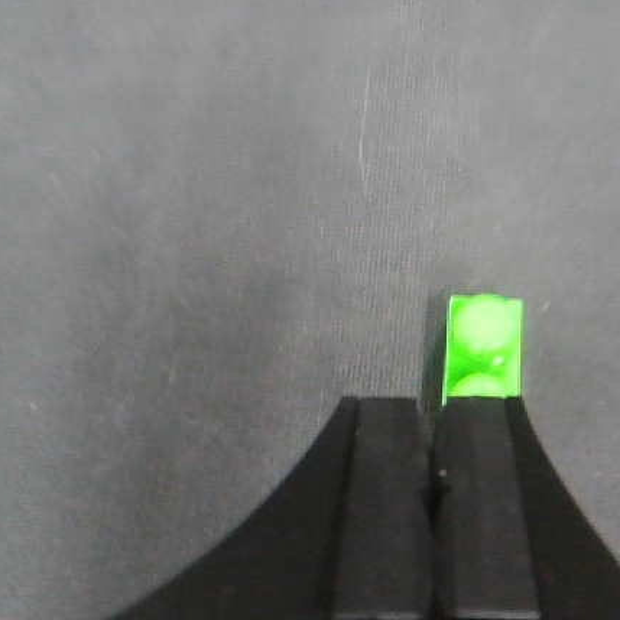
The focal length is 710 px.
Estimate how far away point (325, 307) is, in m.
0.337
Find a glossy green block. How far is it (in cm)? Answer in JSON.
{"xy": [484, 323], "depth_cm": 28.6}
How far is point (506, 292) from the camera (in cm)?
33.9
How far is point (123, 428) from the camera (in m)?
0.318
